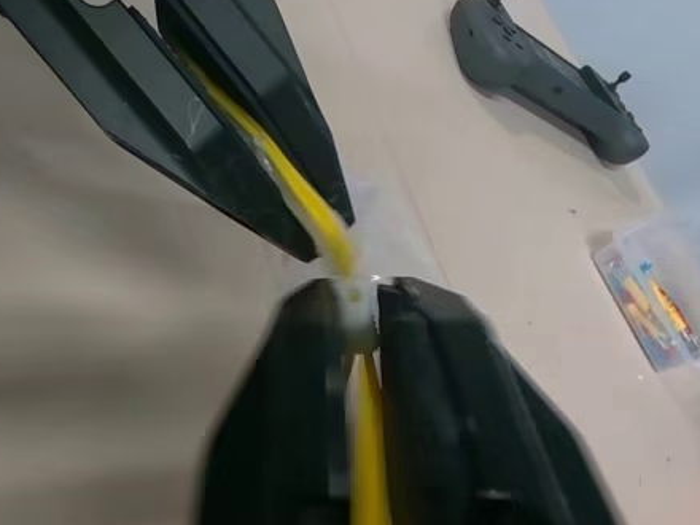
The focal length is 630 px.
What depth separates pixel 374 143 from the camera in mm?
317

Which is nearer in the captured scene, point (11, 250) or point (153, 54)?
point (153, 54)

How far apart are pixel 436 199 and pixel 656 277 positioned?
207mm

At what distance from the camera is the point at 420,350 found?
7.4 centimetres

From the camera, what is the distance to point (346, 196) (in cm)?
10.9

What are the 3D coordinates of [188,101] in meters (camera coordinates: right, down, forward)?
(-0.026, -0.026, 0.098)

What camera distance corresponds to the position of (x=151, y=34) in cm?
9.8

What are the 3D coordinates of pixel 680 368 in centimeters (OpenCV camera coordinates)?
(21.4, 6.8, 42.7)

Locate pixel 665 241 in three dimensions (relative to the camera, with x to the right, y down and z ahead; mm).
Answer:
(238, -17, 493)

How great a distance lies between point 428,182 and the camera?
1.098ft

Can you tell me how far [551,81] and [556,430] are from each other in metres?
0.43

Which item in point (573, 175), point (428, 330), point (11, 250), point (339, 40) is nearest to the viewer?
point (428, 330)

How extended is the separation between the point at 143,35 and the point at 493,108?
381 millimetres

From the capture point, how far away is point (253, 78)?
0.330ft

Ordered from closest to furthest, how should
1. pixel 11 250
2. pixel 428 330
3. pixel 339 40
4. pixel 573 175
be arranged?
pixel 428 330 < pixel 11 250 < pixel 339 40 < pixel 573 175

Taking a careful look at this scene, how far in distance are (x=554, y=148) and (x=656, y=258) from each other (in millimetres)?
107

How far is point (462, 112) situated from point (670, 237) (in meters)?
0.21

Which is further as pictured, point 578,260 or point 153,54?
point 578,260

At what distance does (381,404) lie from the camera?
7.8 cm

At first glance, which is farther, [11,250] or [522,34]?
[522,34]

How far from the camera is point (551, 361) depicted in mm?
330

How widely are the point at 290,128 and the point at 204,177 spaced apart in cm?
1.6

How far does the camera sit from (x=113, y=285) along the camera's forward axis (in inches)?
7.09
